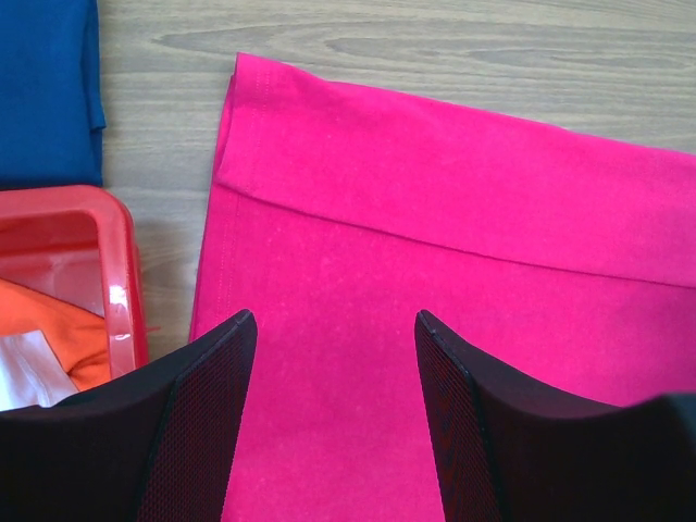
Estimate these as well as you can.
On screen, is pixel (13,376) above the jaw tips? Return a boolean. False.
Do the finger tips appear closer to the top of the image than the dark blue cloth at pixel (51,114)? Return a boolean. False.
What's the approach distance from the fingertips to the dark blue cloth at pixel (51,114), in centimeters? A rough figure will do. For the fingertips to be even with the dark blue cloth at pixel (51,114), the arm must advance 15 cm.
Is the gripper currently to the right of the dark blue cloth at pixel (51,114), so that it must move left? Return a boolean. true
